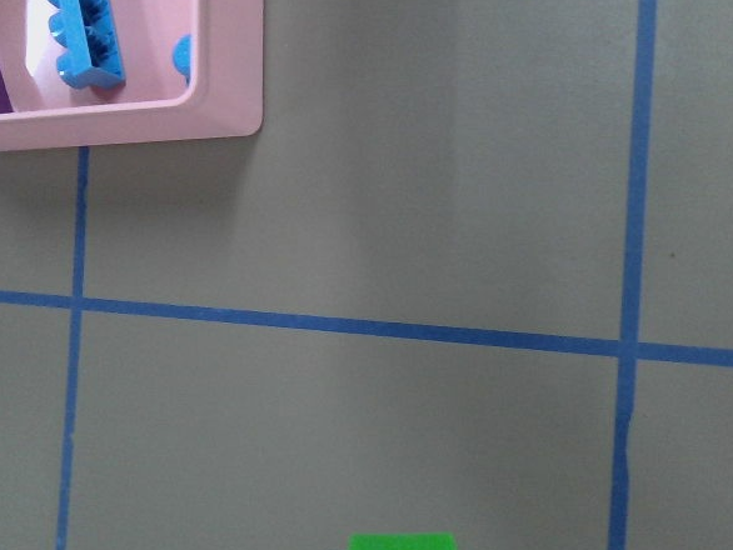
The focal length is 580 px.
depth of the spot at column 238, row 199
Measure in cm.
41.2 centimetres
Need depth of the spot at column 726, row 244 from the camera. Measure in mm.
332 millimetres
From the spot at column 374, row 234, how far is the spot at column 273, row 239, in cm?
7.3 centimetres
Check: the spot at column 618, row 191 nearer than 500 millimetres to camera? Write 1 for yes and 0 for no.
1
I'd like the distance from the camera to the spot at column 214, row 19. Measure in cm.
32.7 centimetres
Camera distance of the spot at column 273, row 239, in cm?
40.4 centimetres
